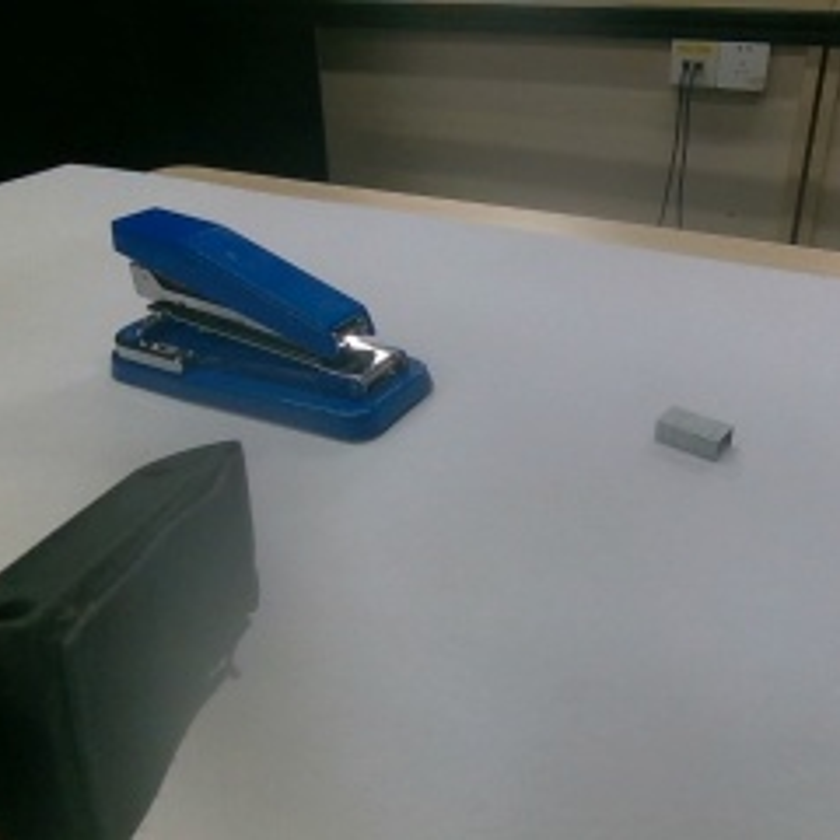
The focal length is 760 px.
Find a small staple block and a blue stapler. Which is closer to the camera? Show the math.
Small staple block: at (691, 432), depth: about 26.0 cm
Blue stapler: at (250, 341), depth: about 29.1 cm
Compare the depths: 26.0 < 29.1
Closer to the camera: small staple block
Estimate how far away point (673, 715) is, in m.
0.174
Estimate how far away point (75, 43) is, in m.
0.927
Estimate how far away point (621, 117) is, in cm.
146.1
